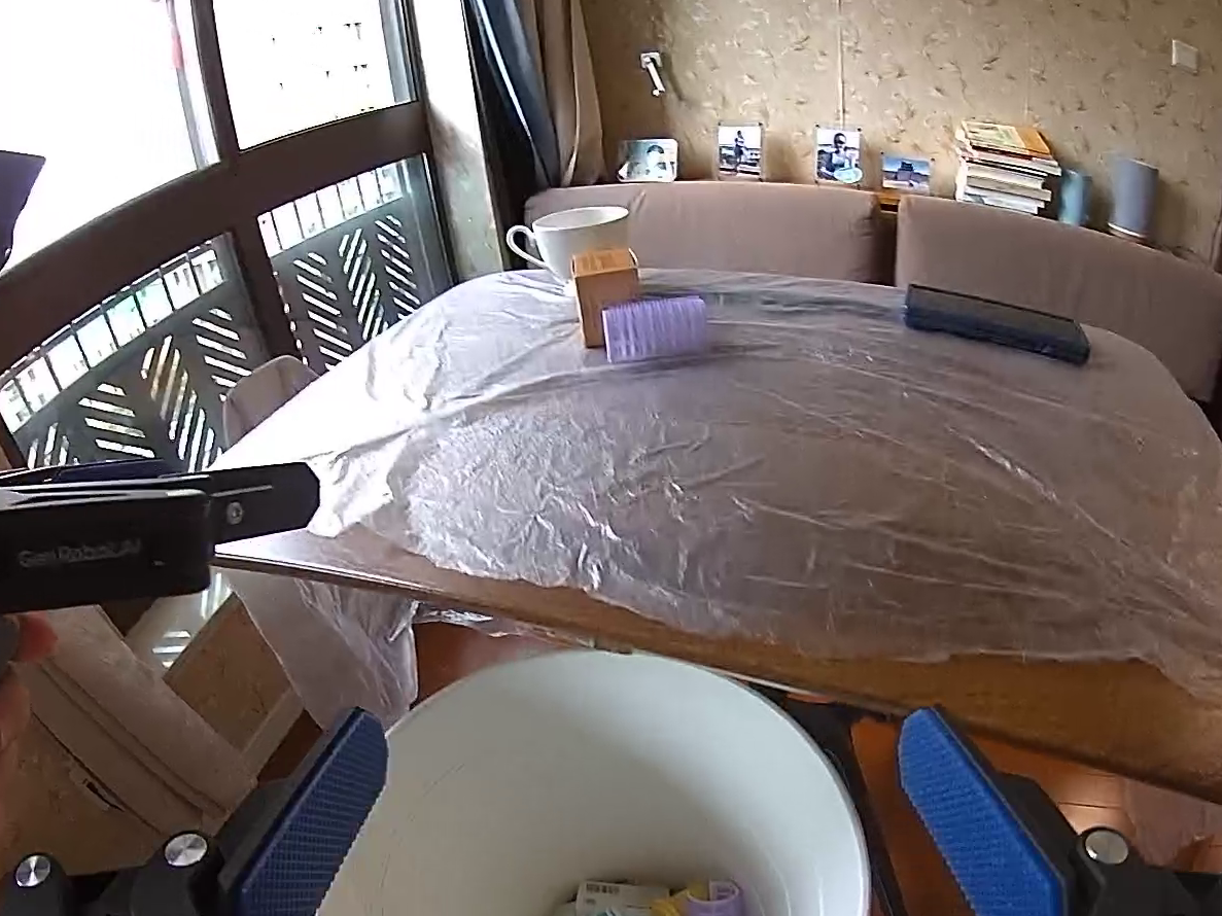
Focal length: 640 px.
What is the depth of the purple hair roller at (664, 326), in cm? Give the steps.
Physical span ≈ 7.0 cm
Opposite edges: (605, 334), (706, 322)
Apparent span = √((706 − 605)² + (334 − 322)²) = 102 px
Depth = focal length × physical span ÷ apparent span = 640 × 7.0 ÷ 102 = 43.9 cm
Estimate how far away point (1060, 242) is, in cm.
115.3
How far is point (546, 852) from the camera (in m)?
0.451
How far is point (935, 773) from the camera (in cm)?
9.6
